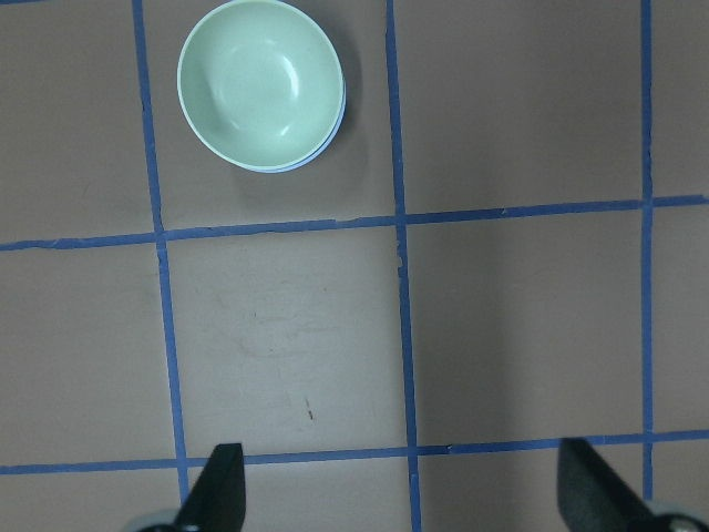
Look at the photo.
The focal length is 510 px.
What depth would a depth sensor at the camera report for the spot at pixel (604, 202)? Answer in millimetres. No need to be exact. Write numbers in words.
Five hundred three millimetres.
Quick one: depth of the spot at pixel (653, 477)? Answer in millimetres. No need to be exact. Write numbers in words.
Five hundred thirty millimetres.
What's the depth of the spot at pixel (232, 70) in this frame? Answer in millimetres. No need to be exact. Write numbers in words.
Four hundred seventy-three millimetres.
